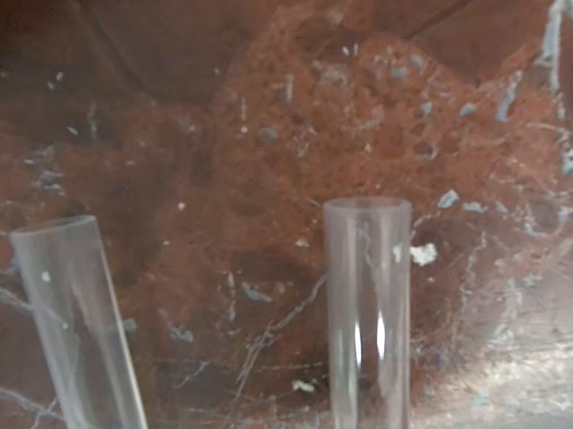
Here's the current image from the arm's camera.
Question: Is the uncapped test tube seen at (371,337) in excess of 16 centimetres from the lens?
Answer: No

Question: Roughly how far is pixel (392,343) from the uncapped test tube seen at (371,337) in the actual scene?
Answer: About 0.5 centimetres.

Question: Pixel (235,293) and pixel (509,64): which is further from the camera?
Answer: The farther one is pixel (235,293).

Question: What distance separates pixel (392,343) from the camera?
Answer: Looks like 10.4 centimetres.

Question: Estimate how far from the lens pixel (118,14) is.
Answer: Roughly 10.4 centimetres.

Question: Taking 4 centimetres as the threshold, is pixel (467,302) beyond it from the camera?
Answer: Yes

